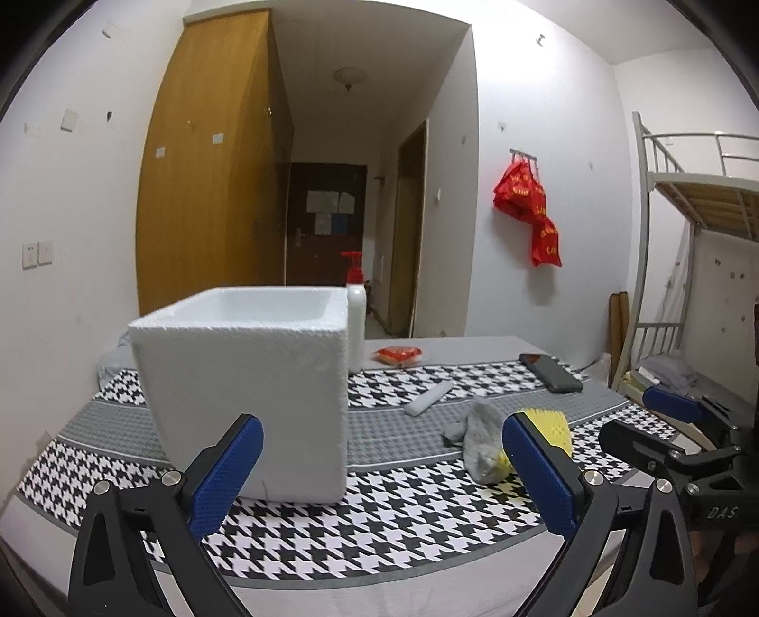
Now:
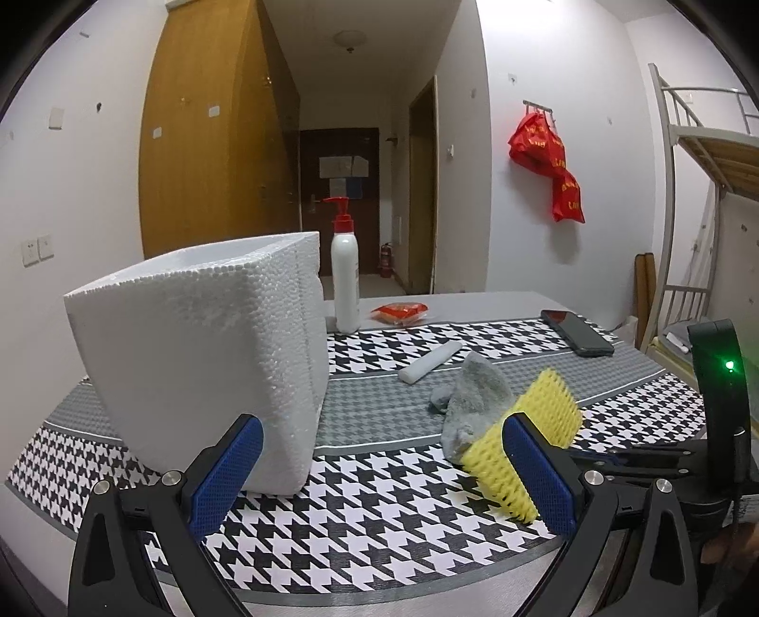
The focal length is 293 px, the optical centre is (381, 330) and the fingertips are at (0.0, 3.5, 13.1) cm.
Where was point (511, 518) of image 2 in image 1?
[505, 512]
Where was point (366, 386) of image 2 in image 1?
[378, 418]
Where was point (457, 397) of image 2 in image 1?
[469, 432]
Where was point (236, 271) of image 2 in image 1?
[332, 334]
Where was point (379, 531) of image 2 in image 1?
[408, 525]
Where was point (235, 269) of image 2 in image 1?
[332, 333]
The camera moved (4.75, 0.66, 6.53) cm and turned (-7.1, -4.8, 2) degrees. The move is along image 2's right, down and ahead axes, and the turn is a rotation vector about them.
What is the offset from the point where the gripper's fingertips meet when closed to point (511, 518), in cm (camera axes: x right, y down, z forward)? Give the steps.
Match in image 1: (505, 512)
Lens distortion: too large to triangulate
Depth by eye ~ 15.6 cm
Right of the camera ~ 8.9 cm
Down from the camera ~ 12.9 cm
Offset = (right, down, depth) - fingertips = (8.9, 12.9, 15.6) - (0.0, 3.5, 13.1) = (8.9, 9.4, 2.5) cm
If I closed now, would that point be between the fingertips? no
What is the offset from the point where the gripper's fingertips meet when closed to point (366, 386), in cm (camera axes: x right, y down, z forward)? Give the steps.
Match in image 1: (378, 418)
Lens distortion: small
Corrected for the turn = (378, 418) rotated by (7.1, 4.8, -2) degrees = (405, 379)
Disparity in x = 405 - 366 = 39 px
Pixels from centre = 405 - 381 = 24 px
Depth = (focal length * move right - pixels from centre * move ahead) / disparity = (293 * 4.75 - 24 * 6.53) / 39 = (1391.75 - 156.72) / 39 = 1235.03 / 39 = 31.7 cm
Right of the camera = (x - centre x) * depth / focal length = (366 - 381) * 31.7 / 293 = -1.6 cm
Down from the camera = (y - centre y) * depth / focal length = (386 - 330) * 31.7 / 293 = 6.1 cm
Offset = (right, down, depth) - fingertips = (-1.6, 6.1, 31.7) - (0.0, 3.5, 13.1) = (-1.6, 2.6, 18.6) cm
If I closed now, would that point be between the fingertips? no
